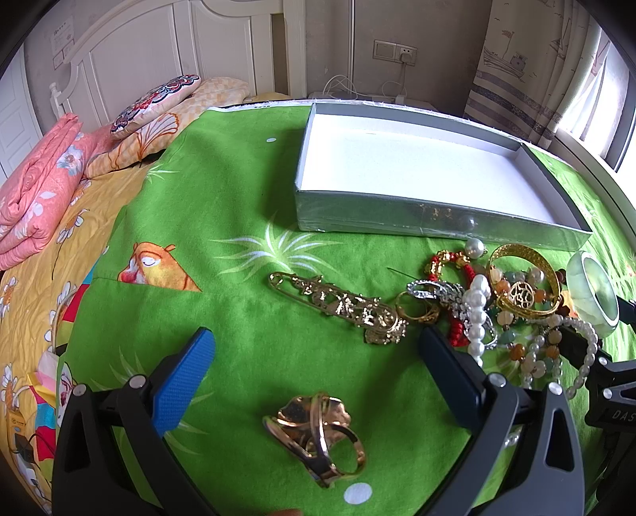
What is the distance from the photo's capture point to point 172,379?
2.72 inches

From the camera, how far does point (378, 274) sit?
0.447 ft

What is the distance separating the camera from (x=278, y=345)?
0.367ft

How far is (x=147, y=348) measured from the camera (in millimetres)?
106

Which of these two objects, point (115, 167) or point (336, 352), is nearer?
point (336, 352)

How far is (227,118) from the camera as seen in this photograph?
0.940 ft

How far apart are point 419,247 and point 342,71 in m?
0.927

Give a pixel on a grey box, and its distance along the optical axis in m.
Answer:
(358,212), 0.137 m

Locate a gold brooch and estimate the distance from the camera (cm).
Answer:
(342, 308), 11.9 cm

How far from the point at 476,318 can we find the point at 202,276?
145 mm

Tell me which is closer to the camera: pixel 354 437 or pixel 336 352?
pixel 354 437

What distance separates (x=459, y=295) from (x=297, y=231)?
10.3 centimetres

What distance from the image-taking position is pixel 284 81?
76.7cm

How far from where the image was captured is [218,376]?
102mm

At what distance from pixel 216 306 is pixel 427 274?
0.395 ft

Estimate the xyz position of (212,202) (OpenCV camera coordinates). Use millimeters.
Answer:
(-80, -45, 173)

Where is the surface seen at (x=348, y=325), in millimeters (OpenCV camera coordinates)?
(15, 32, 118)

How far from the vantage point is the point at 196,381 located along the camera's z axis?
0.283 ft
